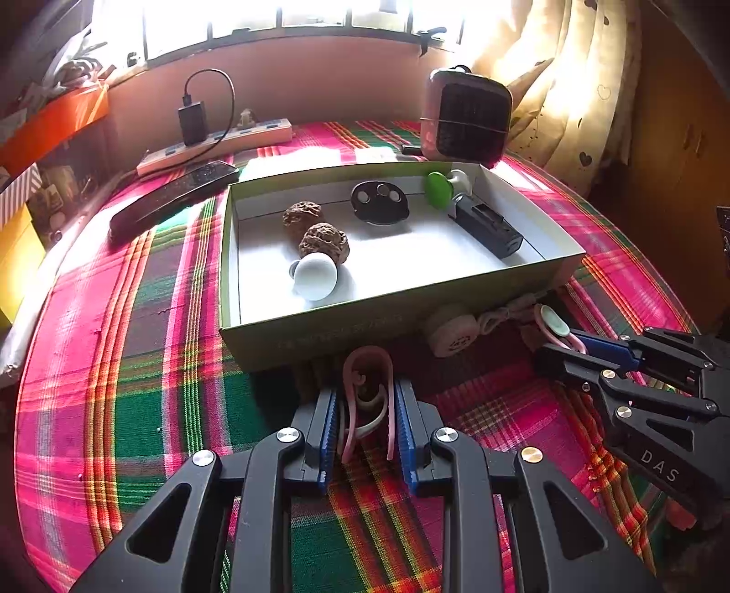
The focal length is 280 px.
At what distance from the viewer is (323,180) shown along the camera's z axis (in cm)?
21.0

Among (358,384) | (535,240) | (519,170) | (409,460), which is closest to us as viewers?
(409,460)

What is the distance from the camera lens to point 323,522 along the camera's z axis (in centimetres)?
8.8

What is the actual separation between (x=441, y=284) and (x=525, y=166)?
1.447 feet

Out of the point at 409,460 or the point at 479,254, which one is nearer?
the point at 409,460

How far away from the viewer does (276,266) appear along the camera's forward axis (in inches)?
6.83

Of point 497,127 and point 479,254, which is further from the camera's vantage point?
point 497,127

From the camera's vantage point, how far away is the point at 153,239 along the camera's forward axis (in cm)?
19.5

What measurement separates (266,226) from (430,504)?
0.209 metres

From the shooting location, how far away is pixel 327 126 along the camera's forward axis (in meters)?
0.425

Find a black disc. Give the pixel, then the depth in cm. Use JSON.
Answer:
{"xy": [379, 200], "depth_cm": 20.4}

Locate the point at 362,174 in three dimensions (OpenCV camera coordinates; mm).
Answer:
(-2, -114, 217)

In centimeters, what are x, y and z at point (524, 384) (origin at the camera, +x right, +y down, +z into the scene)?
(8.7, 4.1, 13.2)

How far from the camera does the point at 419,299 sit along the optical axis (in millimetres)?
124

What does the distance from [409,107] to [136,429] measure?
68.9 centimetres

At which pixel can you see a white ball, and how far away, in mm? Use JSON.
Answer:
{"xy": [315, 276], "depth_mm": 144}

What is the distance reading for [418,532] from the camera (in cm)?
8.7

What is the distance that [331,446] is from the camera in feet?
0.267

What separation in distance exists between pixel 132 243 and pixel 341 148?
28.6 centimetres

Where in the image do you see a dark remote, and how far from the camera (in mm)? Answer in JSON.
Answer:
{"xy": [174, 196], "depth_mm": 225}
